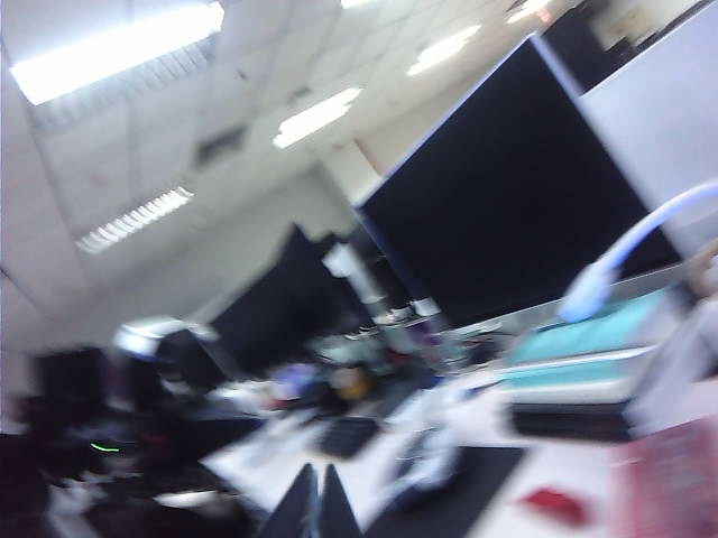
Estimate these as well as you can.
Are the camera and the surface at column 232, row 238 separated by more than 4 m? (Y/N) Answer: Y
Taking 0.33 m as the threshold, is the monitor near column 516, row 214 beyond it from the camera? (Y/N) Answer: Y
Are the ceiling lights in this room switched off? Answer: No, the ceiling lights are switched on.
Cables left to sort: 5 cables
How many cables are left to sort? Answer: 5 cables
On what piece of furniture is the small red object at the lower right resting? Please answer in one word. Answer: Desk
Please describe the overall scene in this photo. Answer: The photo shows a tilted, blurry view of a room resembling an office or laboratory, with bright lights set in a pale ceiling. Large dark screens stand along a cluttered white work surface that holds a black mat, a red item and some teal and white objects. The dark tips of a gripper are visible at the bottom edge.
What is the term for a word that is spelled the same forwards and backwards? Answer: A palindrome
Is it the case that the surface at column 125, row 284 lies farther from the camera than the surface at column 498, row 283? (Y/N) Answer: Y
